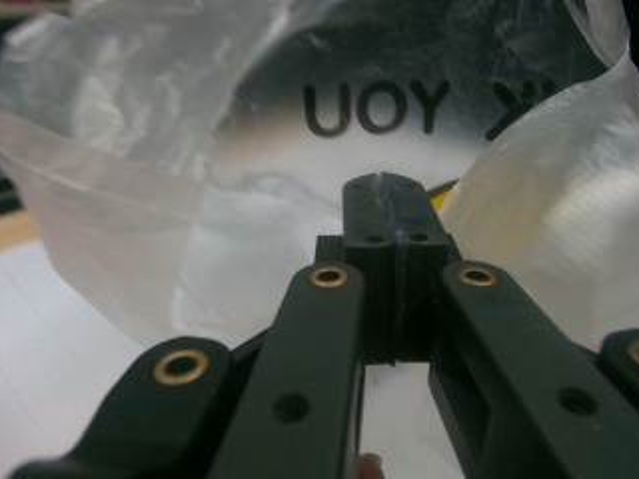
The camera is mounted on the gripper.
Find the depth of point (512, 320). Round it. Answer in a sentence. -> The depth of point (512, 320) is 0.07 m.
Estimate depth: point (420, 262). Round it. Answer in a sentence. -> The depth of point (420, 262) is 0.09 m.
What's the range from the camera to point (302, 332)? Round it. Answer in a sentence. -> Point (302, 332) lies at roughly 0.06 m from the camera.
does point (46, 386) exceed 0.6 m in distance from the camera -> No.
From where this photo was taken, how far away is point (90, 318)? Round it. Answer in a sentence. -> By my estimate, point (90, 318) is 0.29 m from the camera.
